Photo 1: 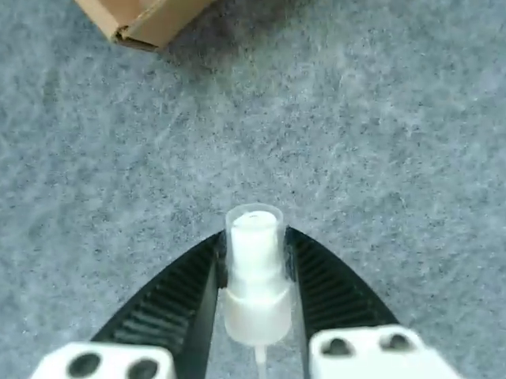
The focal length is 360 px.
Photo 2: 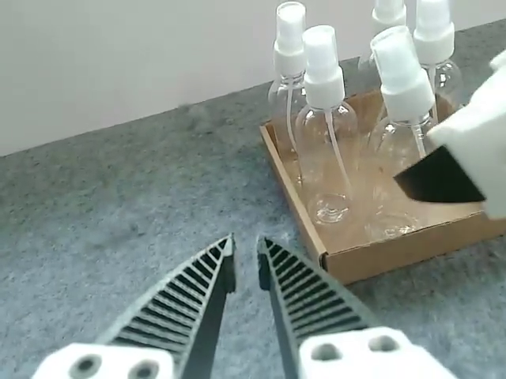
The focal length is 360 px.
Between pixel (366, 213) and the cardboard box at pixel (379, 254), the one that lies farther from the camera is pixel (366, 213).
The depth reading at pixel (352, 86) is 16 in.
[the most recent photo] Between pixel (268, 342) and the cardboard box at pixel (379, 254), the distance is 3 in.
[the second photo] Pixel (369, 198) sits 11 in from the camera.
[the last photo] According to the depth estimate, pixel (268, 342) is 9 in from the camera.
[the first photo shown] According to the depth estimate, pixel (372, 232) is 6 in from the camera.
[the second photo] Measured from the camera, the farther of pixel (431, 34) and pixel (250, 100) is pixel (250, 100).
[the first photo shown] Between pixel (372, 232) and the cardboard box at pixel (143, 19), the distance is 5 in.
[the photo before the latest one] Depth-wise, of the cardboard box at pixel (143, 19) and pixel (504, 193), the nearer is the cardboard box at pixel (143, 19).
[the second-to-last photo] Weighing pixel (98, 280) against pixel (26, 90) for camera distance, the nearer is pixel (26, 90).
